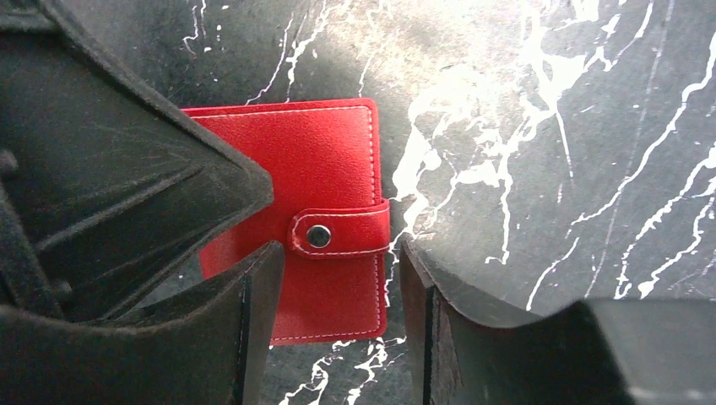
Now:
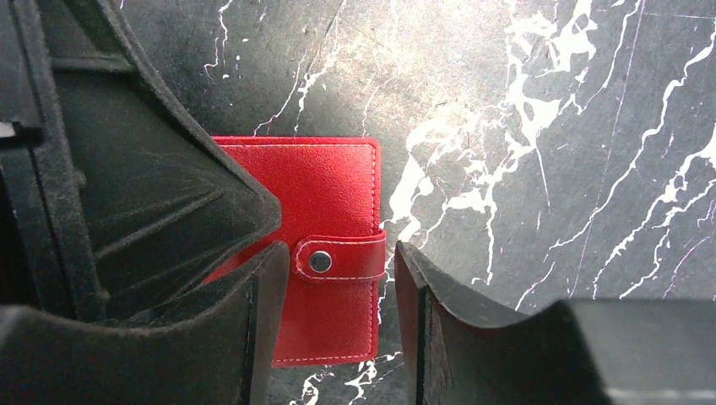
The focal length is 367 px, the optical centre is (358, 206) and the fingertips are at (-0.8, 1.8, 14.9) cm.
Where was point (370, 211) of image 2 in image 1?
[370, 179]
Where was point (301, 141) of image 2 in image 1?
[289, 107]
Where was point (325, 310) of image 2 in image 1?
[327, 286]
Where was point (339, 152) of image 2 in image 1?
[332, 116]
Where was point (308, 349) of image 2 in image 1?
[313, 327]
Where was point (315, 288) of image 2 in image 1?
[315, 264]
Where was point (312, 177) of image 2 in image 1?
[304, 146]
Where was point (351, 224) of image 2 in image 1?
[350, 194]
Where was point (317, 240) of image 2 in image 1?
[313, 213]
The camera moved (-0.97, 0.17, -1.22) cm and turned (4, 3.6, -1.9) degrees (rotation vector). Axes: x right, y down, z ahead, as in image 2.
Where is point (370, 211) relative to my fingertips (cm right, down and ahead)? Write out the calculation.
Same point in image 1: (370, 179)
Lens distortion: small
Corrected for the turn = (370, 179) rotated by (-4, -3.6, 1.9) degrees = (347, 205)
Parallax in x = 347 - 370 = -23 px
Pixels from centre = 347 - 358 = -11 px
Depth = (focal length * move right - pixels from centre * move ahead) / parallax = (367 * (-0.97) - (-11) * (-1.22)) / (-23) = (-355.99 - 13.42) / (-23) = -369.41 / (-23) = 16.1 cm
Right of the camera = (x - centre x) * depth / focal length = (370 - 358) * 16.1 / 367 = 0.5 cm
Down from the camera = (y - centre y) * depth / focal length = (211 - 206) * 16.1 / 367 = 0.2 cm
Offset = (right, down, depth) - fingertips = (0.5, 0.2, 16.1) - (-0.8, 1.8, 14.9) = (1.3, -1.6, 1.2) cm
Between the fingers? no
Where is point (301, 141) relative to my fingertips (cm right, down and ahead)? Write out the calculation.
Same point in image 1: (289, 107)
Lens distortion: small
Corrected for the turn = (289, 107) rotated by (-4, -3.6, 1.9) degrees = (269, 130)
Parallax in x = 269 - 301 = -32 px
Pixels from centre = 269 - 358 = -89 px
Depth = (focal length * move right - pixels from centre * move ahead) / parallax = (367 * (-0.97) - (-89) * (-1.22)) / (-32) = (-355.99 - 108.58) / (-32) = -464.57 / (-32) = 14.5 cm
Right of the camera = (x - centre x) * depth / focal length = (301 - 358) * 14.5 / 367 = -2.3 cm
Down from the camera = (y - centre y) * depth / focal length = (141 - 206) * 14.5 / 367 = -2.6 cm
Offset = (right, down, depth) - fingertips = (-2.3, -2.6, 14.5) - (-0.8, 1.8, 14.9) = (-1.5, -4.4, -0.4) cm
Between the fingers? no
